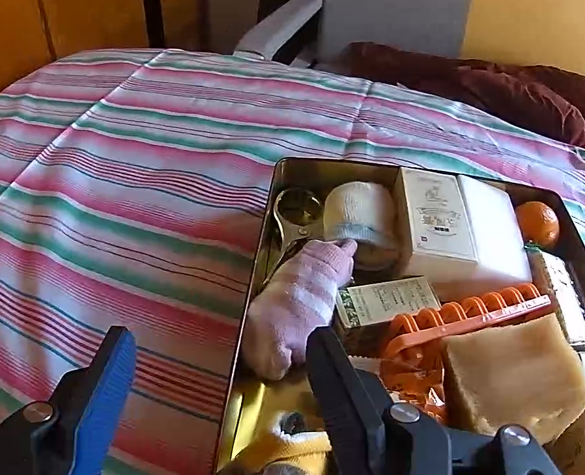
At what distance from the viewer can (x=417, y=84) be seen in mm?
759

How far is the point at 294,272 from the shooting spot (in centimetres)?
24.4

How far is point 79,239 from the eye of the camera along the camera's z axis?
0.304 meters

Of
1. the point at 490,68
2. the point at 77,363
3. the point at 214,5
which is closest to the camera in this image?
the point at 77,363

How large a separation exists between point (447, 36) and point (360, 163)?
2.496 feet

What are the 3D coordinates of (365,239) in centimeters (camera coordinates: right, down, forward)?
(5.1, 0.1, 27.7)

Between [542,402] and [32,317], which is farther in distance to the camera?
[32,317]

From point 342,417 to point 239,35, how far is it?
4.730ft

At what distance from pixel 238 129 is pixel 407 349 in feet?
0.995

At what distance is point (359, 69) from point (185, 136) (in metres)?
0.633

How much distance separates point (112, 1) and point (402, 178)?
3.009 feet

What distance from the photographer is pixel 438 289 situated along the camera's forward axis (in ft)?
0.891

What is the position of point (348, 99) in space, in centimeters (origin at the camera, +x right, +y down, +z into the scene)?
(7.5, -17.2, 48.2)

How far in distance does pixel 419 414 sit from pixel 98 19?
103.8 centimetres

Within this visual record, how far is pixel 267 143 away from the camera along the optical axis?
0.409 meters

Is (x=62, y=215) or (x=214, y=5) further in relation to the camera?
(x=214, y=5)

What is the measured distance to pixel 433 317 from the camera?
22.8 cm

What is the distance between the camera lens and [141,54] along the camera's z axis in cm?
56.3

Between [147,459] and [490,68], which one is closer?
[147,459]

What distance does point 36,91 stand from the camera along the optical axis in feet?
1.592

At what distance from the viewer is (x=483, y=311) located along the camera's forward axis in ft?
0.753

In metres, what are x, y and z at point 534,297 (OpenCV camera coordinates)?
(0.172, 0.041, 0.241)

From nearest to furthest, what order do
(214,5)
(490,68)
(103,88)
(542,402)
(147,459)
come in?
1. (542,402)
2. (147,459)
3. (103,88)
4. (490,68)
5. (214,5)
